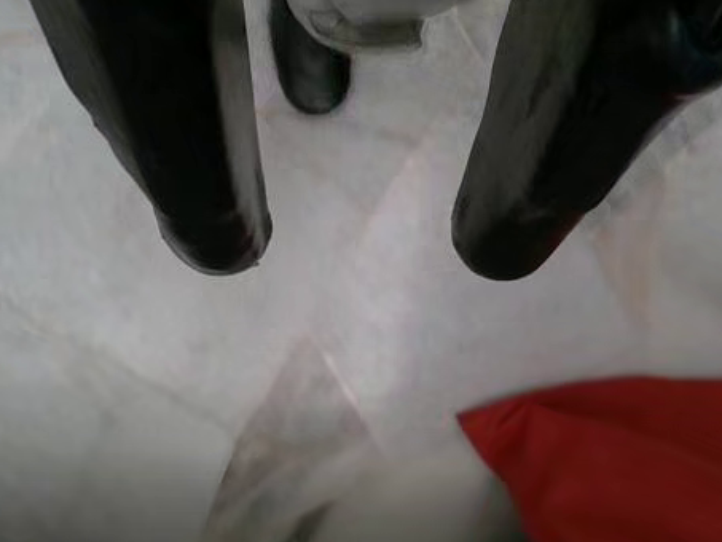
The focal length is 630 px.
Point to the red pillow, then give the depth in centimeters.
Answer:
(674, 520), 44.0 centimeters

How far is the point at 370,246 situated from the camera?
624 millimetres

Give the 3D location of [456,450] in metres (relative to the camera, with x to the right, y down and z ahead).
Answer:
(0.101, 0.192, 0.665)

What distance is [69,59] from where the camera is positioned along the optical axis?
0.061 m

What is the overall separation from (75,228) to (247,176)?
0.575m

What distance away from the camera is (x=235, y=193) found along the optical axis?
0.076 m

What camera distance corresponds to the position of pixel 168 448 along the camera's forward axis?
2.048 feet

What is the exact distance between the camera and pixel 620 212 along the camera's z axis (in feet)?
2.146

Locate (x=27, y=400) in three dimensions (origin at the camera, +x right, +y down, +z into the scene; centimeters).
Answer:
(-32.3, 12.6, 60.3)

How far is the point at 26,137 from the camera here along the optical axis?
1.900 ft

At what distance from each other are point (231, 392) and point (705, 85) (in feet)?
1.983

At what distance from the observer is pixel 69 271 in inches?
23.47

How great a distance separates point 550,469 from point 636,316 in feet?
0.708

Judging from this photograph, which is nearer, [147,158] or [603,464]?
[147,158]

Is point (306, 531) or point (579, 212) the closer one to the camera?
point (579, 212)

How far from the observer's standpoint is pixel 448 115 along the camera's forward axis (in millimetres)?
618

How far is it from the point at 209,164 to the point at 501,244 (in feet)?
0.143

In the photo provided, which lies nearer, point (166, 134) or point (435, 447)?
point (166, 134)
